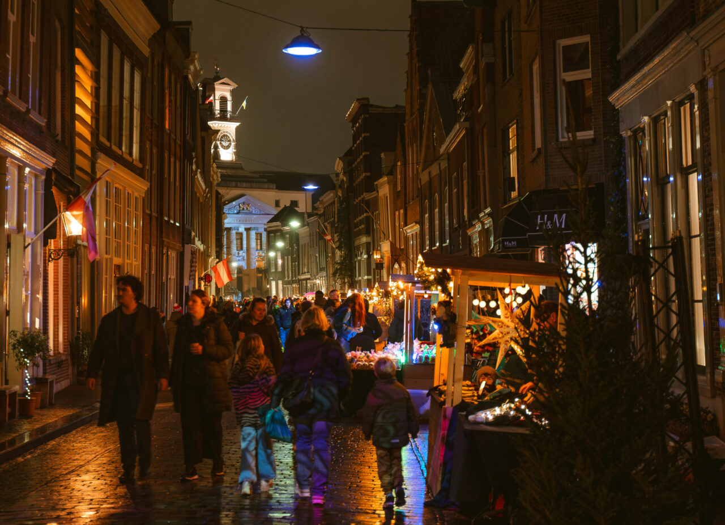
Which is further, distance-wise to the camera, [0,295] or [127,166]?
[127,166]

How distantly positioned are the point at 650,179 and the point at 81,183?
13.2 metres

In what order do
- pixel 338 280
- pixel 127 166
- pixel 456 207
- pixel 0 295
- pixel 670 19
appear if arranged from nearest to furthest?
pixel 670 19, pixel 0 295, pixel 127 166, pixel 456 207, pixel 338 280

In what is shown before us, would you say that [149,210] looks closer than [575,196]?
No

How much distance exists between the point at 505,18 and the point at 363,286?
141 feet

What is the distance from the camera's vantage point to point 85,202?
16.2 metres

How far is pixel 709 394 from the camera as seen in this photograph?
10.4 m

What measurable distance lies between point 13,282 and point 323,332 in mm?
8537

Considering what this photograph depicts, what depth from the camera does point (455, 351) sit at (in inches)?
323

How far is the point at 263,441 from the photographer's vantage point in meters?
8.35

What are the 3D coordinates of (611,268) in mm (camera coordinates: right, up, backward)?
(1427, -34, -5078)

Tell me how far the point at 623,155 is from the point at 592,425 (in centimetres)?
1130

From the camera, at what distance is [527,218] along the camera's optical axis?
19.6 meters

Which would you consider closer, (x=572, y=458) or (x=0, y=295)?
(x=572, y=458)

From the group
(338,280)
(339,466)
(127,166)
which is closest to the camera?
(339,466)

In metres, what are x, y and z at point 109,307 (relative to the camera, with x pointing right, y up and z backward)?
(-6.80, -1.19, -23.80)

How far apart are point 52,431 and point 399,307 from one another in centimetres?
905

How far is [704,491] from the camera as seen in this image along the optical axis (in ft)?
18.5

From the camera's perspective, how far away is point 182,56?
36.2 metres

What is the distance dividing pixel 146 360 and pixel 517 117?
52.4 feet

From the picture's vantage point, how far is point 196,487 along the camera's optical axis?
836cm

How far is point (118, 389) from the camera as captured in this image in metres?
8.87

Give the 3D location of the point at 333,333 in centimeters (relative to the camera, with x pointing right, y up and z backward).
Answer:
(-51, -127, -1578)
